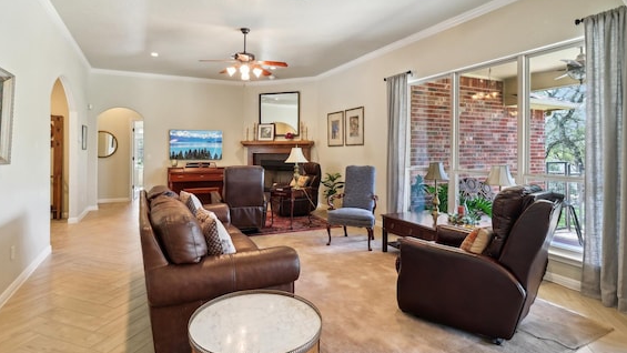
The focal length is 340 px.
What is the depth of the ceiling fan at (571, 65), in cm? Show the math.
Endpoints: (581, 46), (581, 83)
True size: about 34.5 cm
Size in pixels = 83 - 46 = 37 px
Depth = focal length * true size / size in pixels = 340 * 34.5 / 37 = 317.0 cm
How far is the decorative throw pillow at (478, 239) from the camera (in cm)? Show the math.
Endpoints: (484, 227), (469, 253)
True size: about 20.7 cm
Size in pixels = sqrt((484 - 469)^2 + (253 - 227)^2) = 30 px
Depth = focal length * true size / size in pixels = 340 * 20.7 / 30 = 234.6 cm
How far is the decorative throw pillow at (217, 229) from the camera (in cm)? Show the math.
Endpoints: (202, 206), (218, 255)
True size: about 32.9 cm
Size in pixels = sqrt((218 - 202)^2 + (255 - 206)^2) = 52 px
Depth = focal length * true size / size in pixels = 340 * 32.9 / 52 = 215.1 cm
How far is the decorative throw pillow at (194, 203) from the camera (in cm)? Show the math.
Endpoints: (185, 192), (198, 210)
True size: about 20.4 cm
Size in pixels = sqrt((198 - 185)^2 + (210 - 192)^2) = 22 px
Depth = focal length * true size / size in pixels = 340 * 20.4 / 22 = 315.3 cm
